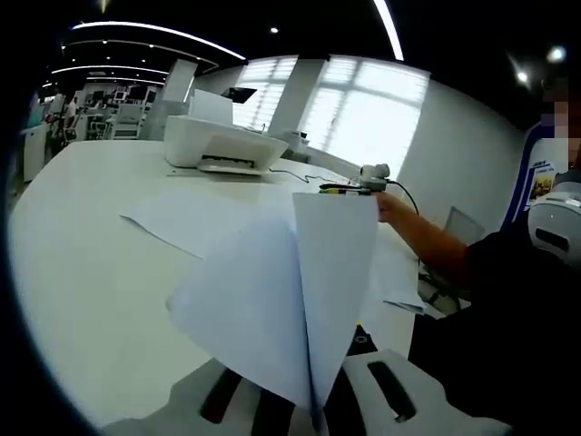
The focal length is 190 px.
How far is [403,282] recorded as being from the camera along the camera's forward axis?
317mm

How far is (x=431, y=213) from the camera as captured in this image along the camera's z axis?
2.01 metres

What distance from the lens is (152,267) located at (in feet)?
0.49

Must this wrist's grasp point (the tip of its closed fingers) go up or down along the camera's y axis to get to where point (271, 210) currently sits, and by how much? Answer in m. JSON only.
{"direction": "up", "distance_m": 0.067}

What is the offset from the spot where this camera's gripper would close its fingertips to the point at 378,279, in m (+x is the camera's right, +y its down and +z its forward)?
(0.131, 0.055, 0.176)

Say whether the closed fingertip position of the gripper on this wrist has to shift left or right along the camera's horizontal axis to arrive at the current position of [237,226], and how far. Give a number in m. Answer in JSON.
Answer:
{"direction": "left", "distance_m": 0.107}

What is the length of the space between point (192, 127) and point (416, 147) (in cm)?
248.0

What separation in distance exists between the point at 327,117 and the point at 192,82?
6072 millimetres

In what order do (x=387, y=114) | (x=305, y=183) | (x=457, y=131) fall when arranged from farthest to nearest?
(x=387, y=114)
(x=457, y=131)
(x=305, y=183)

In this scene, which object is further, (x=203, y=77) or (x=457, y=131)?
(x=203, y=77)

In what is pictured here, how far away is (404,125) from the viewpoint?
6.813 feet

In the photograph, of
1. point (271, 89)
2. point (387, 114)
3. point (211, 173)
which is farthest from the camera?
point (271, 89)

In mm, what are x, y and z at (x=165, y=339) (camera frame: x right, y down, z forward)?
(-107, 94, 96)

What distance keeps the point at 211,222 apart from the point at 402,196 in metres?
2.38

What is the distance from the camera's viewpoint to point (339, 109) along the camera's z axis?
2.51m

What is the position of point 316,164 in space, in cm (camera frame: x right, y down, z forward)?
(19.3, -80.2, 282.7)

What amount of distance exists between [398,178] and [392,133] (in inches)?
24.18

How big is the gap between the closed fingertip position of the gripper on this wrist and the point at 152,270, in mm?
158

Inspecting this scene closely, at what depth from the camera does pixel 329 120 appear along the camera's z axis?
2.63 metres

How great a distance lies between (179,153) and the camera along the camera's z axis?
42.8cm

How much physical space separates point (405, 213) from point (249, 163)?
58.0 centimetres

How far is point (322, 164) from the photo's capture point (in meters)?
2.77

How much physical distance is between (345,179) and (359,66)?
2.08 metres

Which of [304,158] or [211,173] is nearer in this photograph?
[211,173]

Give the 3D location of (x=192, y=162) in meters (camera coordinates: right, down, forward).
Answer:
(-0.328, -0.165, 0.482)

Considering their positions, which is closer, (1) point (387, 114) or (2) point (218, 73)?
(1) point (387, 114)

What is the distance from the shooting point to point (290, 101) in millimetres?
2887
